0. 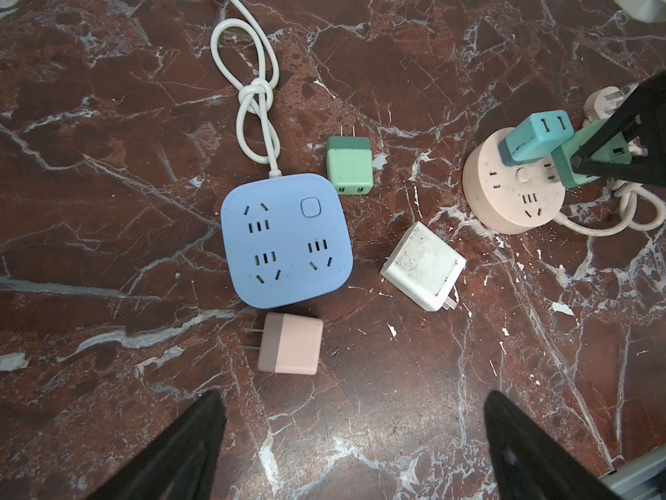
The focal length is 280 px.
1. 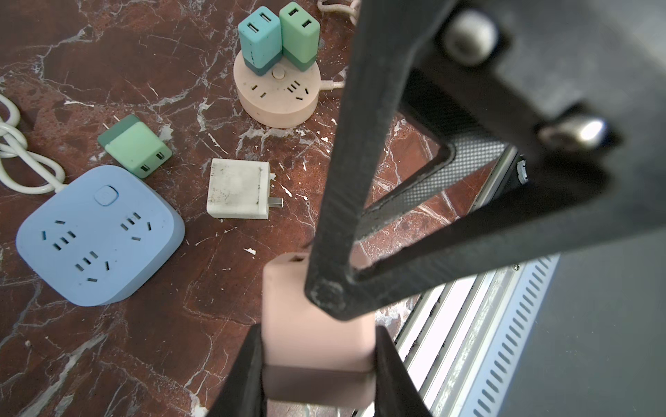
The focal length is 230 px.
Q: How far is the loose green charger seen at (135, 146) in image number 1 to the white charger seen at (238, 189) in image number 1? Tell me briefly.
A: About 4.2 inches apart.
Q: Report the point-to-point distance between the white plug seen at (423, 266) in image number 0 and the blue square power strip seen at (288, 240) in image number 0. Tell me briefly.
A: ~4.6 inches
